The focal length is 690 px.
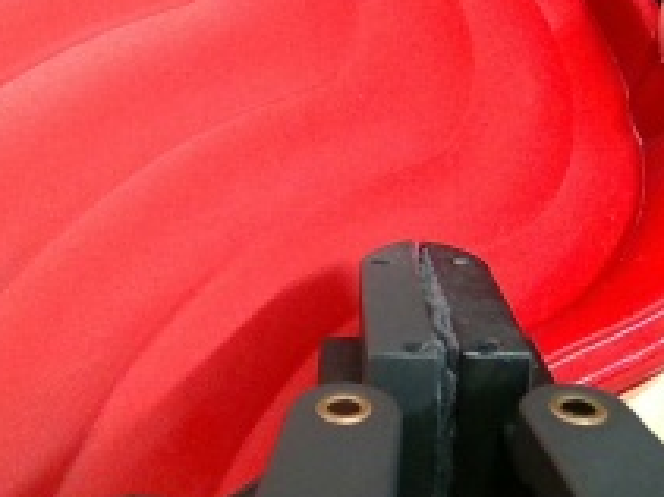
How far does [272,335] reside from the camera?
0.124m

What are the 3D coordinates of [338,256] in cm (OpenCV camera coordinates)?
(0.1, 0.2, 13.4)

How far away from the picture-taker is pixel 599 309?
130 mm

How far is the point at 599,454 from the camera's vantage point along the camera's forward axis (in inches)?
2.55

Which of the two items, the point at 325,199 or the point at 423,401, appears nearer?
the point at 423,401

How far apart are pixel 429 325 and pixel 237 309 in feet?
0.156

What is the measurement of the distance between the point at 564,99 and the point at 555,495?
4.80 inches

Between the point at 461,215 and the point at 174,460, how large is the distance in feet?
0.250

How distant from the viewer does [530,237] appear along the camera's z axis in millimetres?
147

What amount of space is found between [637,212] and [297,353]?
3.40 inches

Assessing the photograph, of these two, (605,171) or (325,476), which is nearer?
(325,476)

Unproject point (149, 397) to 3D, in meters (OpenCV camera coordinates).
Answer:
(-0.030, 0.025, 0.112)

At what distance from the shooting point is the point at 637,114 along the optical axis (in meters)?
0.165

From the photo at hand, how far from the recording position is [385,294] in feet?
0.306

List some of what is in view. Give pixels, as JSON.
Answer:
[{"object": "lid", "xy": [73, 231]}]

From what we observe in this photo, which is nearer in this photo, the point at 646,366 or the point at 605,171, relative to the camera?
the point at 646,366

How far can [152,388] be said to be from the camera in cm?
11.3

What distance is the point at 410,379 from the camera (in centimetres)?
7.8
